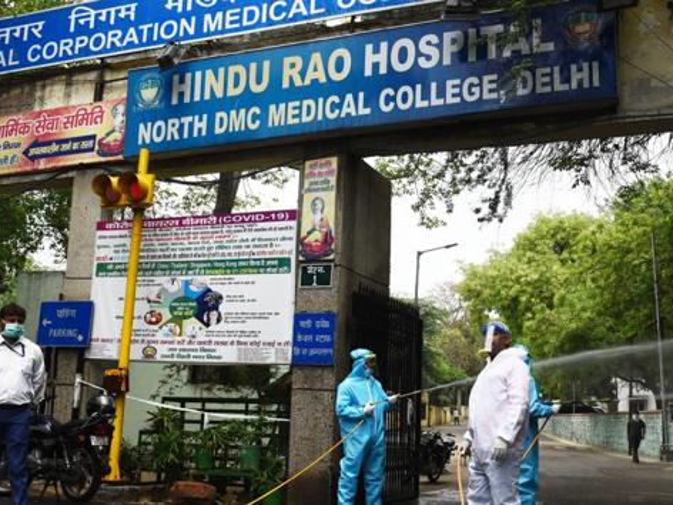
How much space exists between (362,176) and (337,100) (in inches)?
40.4

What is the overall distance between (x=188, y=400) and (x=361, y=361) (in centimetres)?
319

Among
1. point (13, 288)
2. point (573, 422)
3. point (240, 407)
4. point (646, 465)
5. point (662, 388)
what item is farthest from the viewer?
point (573, 422)

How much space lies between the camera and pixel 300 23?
9646mm

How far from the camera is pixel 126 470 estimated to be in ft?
32.7

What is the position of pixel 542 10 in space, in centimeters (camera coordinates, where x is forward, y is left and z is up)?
(831, -211, 247)

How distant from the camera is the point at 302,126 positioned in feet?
30.5

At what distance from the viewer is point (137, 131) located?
34.1 feet

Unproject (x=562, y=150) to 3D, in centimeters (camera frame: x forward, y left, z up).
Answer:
(1024, -284, 128)

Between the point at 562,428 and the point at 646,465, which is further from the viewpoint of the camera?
the point at 562,428

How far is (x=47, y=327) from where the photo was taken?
10.5 meters

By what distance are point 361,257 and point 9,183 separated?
212 inches

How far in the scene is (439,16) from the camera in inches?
357

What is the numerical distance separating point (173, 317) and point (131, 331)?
1.71ft

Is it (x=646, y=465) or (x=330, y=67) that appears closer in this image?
(x=330, y=67)

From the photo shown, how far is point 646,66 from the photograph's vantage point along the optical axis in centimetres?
811

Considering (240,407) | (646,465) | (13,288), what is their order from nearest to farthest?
(240,407), (646,465), (13,288)

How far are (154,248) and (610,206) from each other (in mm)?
5961

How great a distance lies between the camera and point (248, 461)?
926 centimetres

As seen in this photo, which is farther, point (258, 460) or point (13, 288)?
point (13, 288)

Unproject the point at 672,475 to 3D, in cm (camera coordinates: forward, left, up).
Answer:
(2010, -831, -552)

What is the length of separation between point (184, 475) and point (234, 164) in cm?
382

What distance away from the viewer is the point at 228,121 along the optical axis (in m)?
9.79
